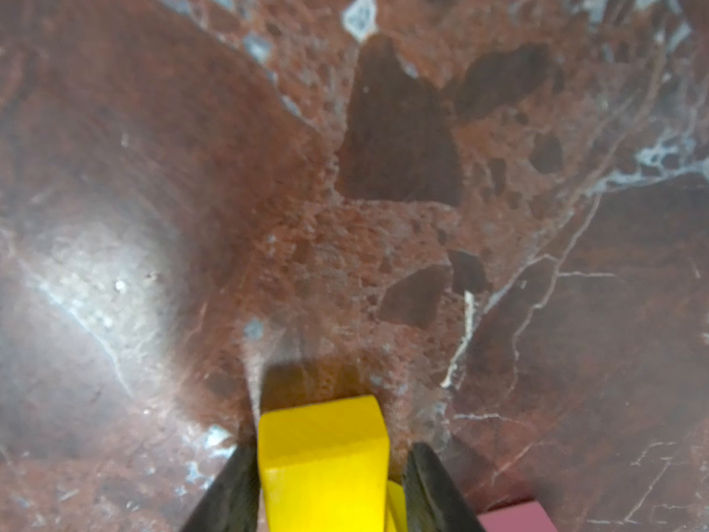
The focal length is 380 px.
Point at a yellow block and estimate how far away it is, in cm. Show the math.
Pixel: (322, 444)
Opposite edges: (263, 492), (385, 492)
Span in pixels = 385 − 263 = 122 px
Physical span ≈ 2.8 cm
Depth = focal length × physical span ÷ span in pixels = 380 × 2.8 ÷ 122 = 8.7 cm
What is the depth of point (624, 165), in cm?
8.1
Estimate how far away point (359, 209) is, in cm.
7.4
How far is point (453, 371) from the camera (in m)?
0.097
